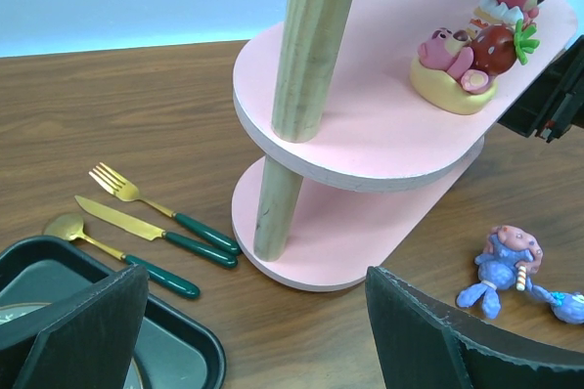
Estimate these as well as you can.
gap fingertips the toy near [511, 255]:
13.4 inches
